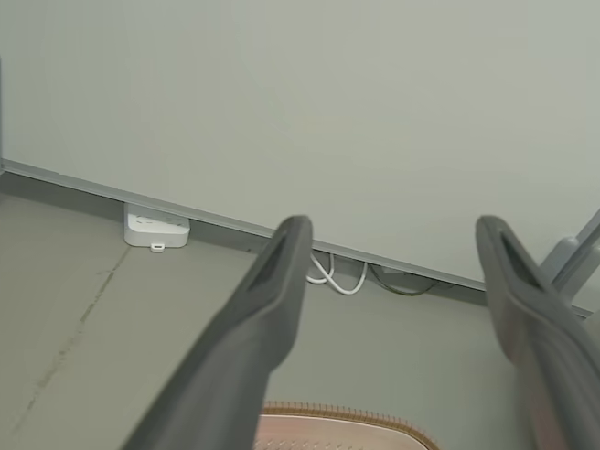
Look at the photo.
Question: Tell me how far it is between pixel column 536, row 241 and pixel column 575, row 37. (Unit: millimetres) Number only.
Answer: 385

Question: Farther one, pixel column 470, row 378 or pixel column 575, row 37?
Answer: pixel column 470, row 378

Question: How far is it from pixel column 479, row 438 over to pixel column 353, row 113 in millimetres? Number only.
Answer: 538

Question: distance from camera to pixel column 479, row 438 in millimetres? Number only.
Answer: 668

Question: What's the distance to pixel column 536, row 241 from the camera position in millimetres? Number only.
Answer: 773

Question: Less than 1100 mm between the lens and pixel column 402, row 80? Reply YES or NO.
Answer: YES.

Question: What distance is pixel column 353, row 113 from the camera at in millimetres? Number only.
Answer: 642

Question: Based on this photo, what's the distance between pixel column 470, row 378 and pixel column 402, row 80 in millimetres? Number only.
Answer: 526

